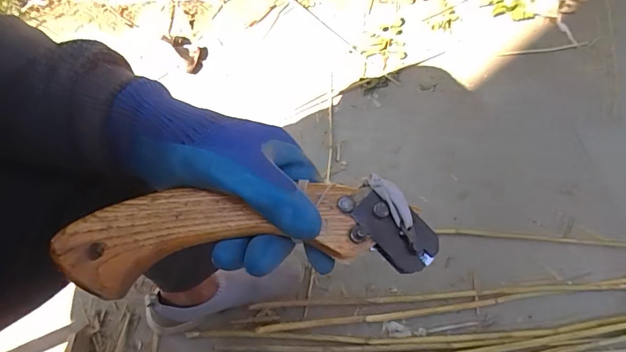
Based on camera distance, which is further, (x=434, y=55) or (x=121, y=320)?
(x=434, y=55)

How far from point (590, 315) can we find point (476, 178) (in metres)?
0.311

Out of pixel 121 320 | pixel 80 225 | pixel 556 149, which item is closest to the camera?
pixel 80 225

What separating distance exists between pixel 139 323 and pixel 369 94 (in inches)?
25.40

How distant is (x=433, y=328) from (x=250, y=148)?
604mm

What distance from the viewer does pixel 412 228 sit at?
25.4 cm

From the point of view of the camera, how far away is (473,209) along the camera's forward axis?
2.775 ft

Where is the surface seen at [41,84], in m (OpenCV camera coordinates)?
(-0.178, -0.060, 0.281)

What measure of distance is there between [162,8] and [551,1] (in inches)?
38.72

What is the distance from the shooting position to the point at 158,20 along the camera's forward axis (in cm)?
110.0

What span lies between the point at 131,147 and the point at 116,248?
6.4 centimetres

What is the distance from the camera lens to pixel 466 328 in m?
0.724

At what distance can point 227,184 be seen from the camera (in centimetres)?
23.3

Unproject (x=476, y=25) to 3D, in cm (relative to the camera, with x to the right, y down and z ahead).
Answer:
(40.6, -37.4, 106.1)

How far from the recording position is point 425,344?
0.709 m

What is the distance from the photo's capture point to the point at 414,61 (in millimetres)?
1000

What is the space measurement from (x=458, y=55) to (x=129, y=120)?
2.997 feet

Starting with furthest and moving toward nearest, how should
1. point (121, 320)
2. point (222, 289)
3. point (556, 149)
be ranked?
point (556, 149) → point (121, 320) → point (222, 289)

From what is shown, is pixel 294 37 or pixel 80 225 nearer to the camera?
pixel 80 225

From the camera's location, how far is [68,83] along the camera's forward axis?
0.270 meters

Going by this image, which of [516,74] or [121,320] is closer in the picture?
[121,320]

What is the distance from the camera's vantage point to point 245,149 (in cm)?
24.4

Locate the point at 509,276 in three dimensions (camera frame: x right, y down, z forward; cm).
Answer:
(34.8, 17.8, 75.7)
